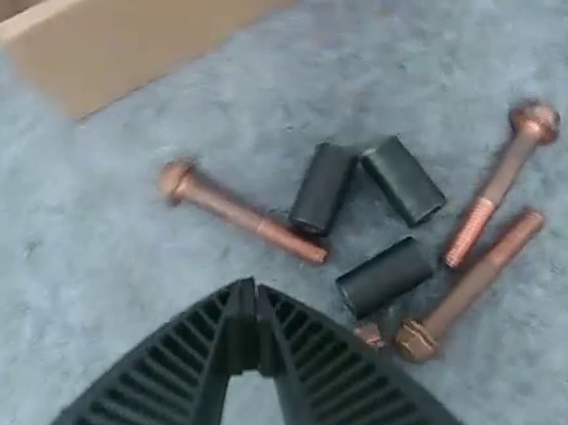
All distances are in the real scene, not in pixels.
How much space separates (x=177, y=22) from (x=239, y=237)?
0.300ft

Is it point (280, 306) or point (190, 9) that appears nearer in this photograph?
point (280, 306)

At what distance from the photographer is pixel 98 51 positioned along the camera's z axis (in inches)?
9.06

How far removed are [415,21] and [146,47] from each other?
0.119 metres

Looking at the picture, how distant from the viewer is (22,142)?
26.5cm

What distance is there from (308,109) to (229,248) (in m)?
0.070

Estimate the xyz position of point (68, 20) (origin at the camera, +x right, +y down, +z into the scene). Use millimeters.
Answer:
(-76, -68, 208)

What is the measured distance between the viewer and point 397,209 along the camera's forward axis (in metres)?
0.231

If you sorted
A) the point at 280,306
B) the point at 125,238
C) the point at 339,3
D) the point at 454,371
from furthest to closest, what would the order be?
the point at 339,3 → the point at 125,238 → the point at 454,371 → the point at 280,306

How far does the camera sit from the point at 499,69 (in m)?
0.252

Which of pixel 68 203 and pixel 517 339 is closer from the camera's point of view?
pixel 517 339

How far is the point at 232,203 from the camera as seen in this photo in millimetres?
237

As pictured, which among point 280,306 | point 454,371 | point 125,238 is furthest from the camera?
point 125,238

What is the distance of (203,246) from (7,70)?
12.9cm

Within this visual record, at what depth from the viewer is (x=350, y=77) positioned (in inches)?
10.16

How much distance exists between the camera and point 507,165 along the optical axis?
0.755 ft

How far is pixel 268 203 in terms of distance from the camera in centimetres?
24.6

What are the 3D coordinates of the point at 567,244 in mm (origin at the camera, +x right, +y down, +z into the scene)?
(111, 13, 230)

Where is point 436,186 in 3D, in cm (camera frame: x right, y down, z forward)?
(5.9, -1.0, 22.8)

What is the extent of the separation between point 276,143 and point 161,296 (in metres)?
0.080

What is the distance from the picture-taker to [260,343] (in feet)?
0.390

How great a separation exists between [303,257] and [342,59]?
0.093 metres

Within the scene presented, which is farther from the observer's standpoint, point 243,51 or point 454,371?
point 243,51
